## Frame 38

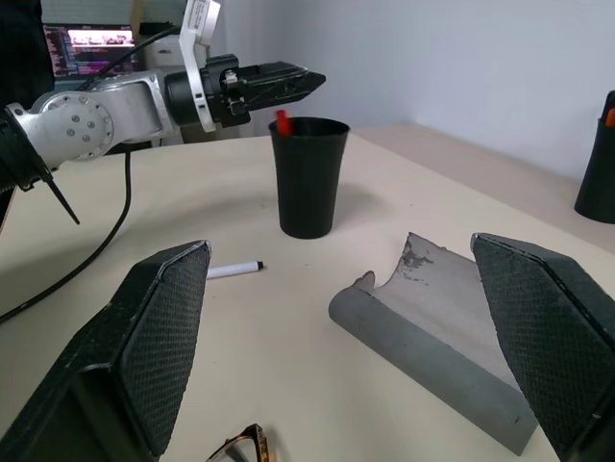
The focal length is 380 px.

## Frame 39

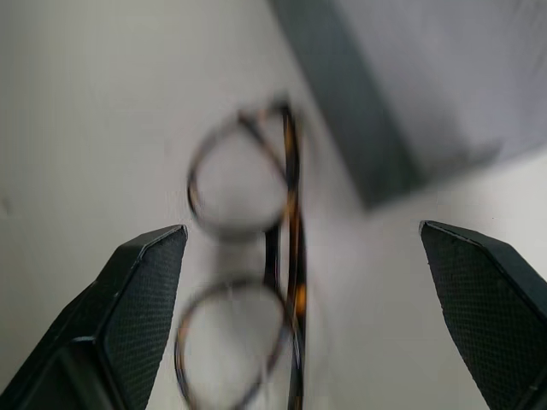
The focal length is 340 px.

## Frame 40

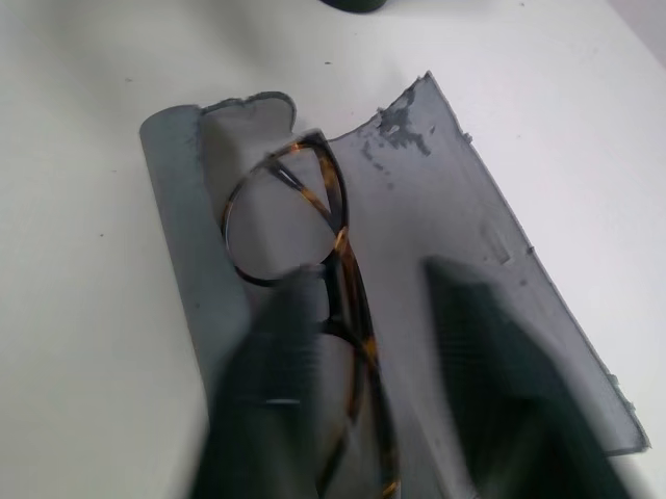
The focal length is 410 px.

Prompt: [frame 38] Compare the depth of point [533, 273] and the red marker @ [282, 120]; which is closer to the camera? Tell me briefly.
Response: Point [533, 273] is the nearer one.

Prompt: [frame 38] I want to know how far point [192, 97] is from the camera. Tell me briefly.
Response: Point [192, 97] sits about 33.3 cm away.

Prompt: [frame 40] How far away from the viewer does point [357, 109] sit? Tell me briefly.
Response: Looks like 19.9 cm.

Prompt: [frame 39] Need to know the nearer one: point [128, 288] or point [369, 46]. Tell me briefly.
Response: Point [128, 288] is nearer the lens.

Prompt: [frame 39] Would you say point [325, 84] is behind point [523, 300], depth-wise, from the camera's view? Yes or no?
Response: yes

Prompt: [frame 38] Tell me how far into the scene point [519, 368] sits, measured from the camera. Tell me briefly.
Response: About 8.0 cm.

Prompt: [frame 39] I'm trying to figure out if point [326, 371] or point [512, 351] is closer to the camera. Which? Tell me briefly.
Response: Point [512, 351] is closer to the camera.

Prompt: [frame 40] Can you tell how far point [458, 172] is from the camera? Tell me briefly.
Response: 16.9 cm or so.

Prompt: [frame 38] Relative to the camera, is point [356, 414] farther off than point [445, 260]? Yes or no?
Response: no

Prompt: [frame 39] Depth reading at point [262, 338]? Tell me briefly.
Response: Somewhere near 12.8 cm.

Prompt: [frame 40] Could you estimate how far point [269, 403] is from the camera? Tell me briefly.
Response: 6.1 cm from the camera.

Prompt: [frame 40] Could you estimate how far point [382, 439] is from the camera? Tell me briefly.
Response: 11.3 cm from the camera.

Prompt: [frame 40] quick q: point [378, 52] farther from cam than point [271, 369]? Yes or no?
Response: yes

